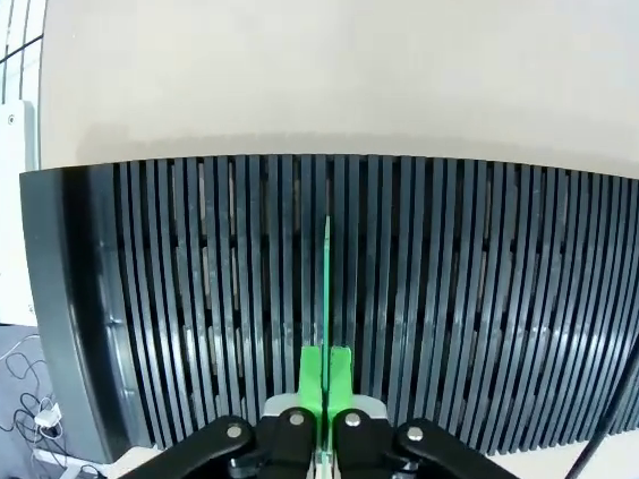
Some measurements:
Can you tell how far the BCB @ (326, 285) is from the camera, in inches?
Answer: Its depth is about 7.2 in.
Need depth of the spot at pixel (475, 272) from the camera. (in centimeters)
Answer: Looks like 19.6 cm.
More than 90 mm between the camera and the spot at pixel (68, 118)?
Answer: yes
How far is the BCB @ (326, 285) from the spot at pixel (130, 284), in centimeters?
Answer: That's roughly 10.5 cm.
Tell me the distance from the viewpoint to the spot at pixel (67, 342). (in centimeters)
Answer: The depth is 18.3 cm.
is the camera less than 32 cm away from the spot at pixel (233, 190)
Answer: yes
